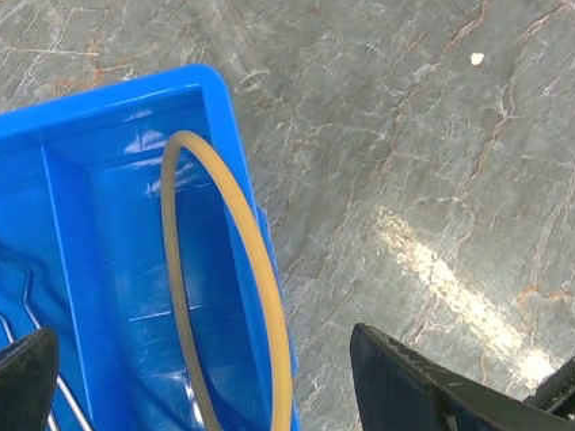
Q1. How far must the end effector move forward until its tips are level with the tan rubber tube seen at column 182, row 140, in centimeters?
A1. 10.9 cm more.

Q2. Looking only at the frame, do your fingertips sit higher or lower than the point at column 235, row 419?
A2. The fingertips are higher in the frame.

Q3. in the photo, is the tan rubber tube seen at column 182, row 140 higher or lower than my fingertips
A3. The tan rubber tube seen at column 182, row 140 is higher in the photo.

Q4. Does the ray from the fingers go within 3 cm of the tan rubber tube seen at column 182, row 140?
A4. Yes

